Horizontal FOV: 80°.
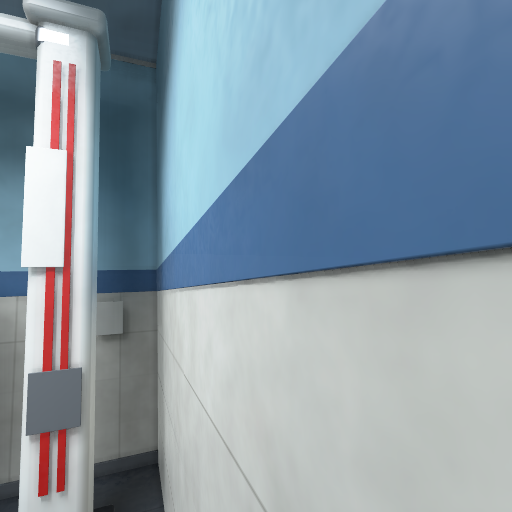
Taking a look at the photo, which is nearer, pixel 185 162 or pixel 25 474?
pixel 185 162

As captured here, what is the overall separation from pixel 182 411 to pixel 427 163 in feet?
3.568

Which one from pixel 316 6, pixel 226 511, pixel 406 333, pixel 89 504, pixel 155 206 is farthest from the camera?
pixel 155 206

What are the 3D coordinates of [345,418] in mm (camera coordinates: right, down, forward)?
(67, 122, 228)

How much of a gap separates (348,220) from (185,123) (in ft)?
2.975

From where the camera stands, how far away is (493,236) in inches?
5.09

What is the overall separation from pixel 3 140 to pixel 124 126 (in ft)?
2.502

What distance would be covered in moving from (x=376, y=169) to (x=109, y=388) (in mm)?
2356

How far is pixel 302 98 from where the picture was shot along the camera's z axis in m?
0.279

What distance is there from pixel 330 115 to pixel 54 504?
180.0 centimetres

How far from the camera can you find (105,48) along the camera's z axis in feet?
5.478

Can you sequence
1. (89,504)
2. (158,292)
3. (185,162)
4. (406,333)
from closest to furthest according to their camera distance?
(406,333) < (185,162) < (89,504) < (158,292)

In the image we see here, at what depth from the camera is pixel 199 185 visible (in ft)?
2.486

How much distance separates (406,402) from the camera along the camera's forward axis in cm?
17.7

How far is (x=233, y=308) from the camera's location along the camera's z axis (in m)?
0.491

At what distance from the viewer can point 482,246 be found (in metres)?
0.134

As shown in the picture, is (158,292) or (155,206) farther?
(155,206)

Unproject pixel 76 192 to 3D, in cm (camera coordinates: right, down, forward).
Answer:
(-85.2, -30.1, 144.5)

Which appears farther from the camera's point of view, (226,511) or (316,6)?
(226,511)

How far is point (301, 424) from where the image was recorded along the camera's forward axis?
11.36 inches

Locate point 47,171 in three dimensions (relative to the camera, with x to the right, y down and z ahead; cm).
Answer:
(-95.4, -38.7, 139.4)

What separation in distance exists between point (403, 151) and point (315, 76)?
0.459 ft

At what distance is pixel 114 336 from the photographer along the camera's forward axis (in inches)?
83.08
